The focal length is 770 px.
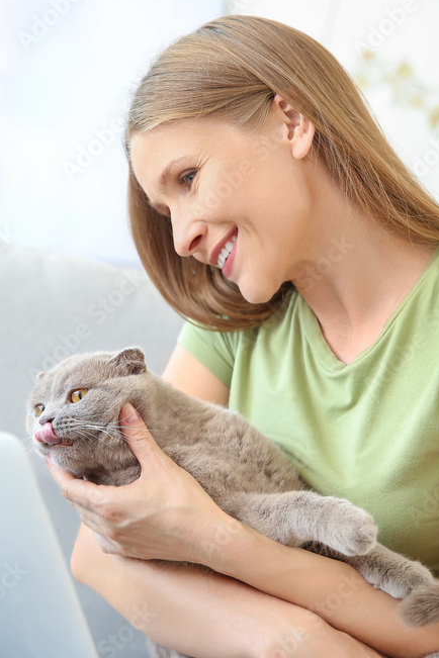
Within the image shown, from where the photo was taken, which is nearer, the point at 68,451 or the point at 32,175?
the point at 68,451

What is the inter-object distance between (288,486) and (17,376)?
0.58 metres

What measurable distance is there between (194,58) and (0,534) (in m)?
0.80

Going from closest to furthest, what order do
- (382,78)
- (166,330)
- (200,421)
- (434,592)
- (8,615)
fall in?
(8,615), (434,592), (200,421), (166,330), (382,78)

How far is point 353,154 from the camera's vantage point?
3.88 ft

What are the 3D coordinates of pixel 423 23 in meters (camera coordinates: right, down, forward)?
(0.62, -0.94, 2.40)

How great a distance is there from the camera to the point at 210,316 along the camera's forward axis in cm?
136

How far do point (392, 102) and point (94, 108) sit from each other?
967 mm

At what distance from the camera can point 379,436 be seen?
1.11 metres

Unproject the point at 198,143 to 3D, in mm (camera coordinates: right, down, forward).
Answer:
(-31, -272, 1125)

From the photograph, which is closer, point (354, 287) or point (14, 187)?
point (354, 287)

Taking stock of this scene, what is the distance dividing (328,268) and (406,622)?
0.54m

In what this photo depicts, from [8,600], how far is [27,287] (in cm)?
86

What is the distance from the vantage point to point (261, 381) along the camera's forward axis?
1298mm

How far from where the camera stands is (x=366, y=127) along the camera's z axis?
4.04ft

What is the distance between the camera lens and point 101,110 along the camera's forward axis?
8.40 feet

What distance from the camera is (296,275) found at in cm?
126

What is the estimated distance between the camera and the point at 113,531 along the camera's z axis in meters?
1.00

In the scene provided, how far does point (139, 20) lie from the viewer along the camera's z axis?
8.22 ft

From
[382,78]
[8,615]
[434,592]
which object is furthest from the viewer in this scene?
[382,78]

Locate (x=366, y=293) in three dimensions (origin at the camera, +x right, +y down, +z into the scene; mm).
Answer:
(231, -56, 1226)

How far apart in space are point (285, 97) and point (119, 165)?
57.9 inches
